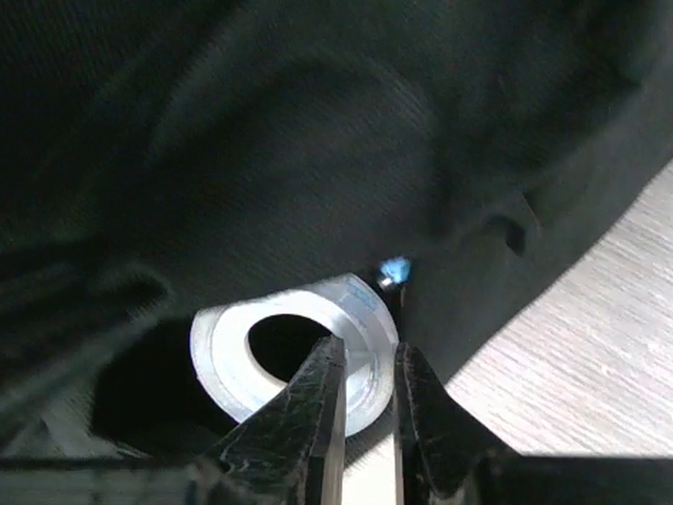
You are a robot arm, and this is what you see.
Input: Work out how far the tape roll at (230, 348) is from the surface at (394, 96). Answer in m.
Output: I get 0.074 m.
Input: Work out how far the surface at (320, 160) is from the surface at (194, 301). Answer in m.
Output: I get 0.033 m.
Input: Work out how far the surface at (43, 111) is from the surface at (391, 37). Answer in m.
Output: I get 0.066 m.
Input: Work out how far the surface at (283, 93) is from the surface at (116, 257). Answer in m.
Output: I get 0.040 m.
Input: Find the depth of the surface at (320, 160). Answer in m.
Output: The surface at (320, 160) sits about 0.112 m away.
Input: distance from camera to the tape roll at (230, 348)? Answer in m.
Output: Its depth is about 0.151 m.
